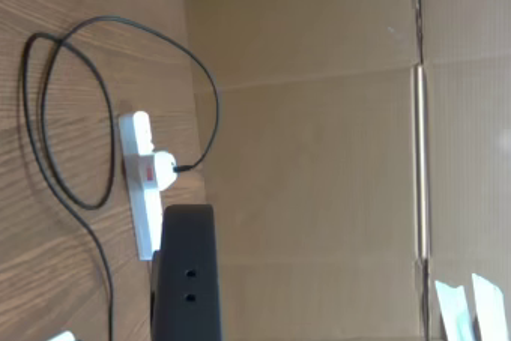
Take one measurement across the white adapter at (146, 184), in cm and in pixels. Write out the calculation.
Real size ≈ 6.3 cm
Endpoints: (127, 188), (173, 180)
Apparent size = √((173 − 127)² + (188 − 180)²) = 47 px
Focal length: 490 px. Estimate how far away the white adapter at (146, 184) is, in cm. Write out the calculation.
Distance from the camera = focal length × real size / apparent size = 490 × 6.3 / 47 = 65.7 cm
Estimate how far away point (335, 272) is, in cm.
102.0
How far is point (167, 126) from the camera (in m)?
0.846
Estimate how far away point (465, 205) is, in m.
0.927
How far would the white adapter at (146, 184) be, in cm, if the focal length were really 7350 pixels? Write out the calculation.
Distance from the camera = focal length × real size / apparent size = 7350 × 6.3 / 47 = 985.2 cm
